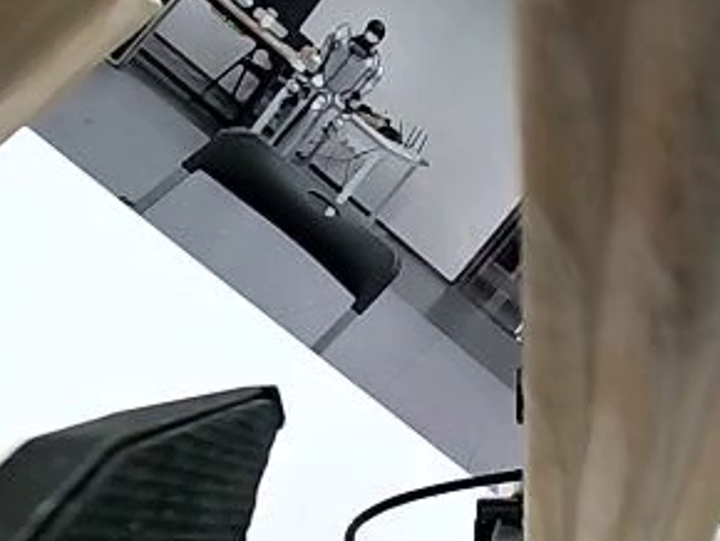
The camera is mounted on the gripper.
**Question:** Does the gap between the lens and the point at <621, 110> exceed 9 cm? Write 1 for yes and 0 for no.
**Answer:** 0

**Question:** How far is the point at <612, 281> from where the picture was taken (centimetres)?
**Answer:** 8 cm.

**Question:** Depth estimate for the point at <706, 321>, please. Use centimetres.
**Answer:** 8 cm.

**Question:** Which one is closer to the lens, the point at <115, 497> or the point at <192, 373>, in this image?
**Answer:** The point at <115, 497>.

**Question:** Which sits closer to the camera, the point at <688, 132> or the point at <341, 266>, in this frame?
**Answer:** The point at <688, 132>.

